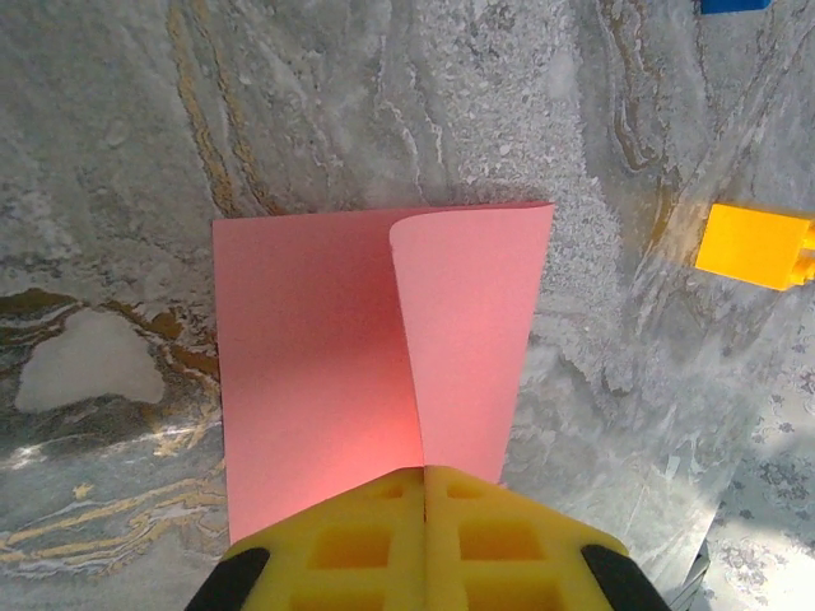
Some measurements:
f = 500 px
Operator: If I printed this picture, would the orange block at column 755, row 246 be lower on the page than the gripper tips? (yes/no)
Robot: no
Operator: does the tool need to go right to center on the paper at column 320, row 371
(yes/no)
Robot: no
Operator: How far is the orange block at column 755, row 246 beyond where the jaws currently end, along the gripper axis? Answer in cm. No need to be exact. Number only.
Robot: 14
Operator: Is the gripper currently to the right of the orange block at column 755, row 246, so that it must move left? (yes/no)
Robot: no
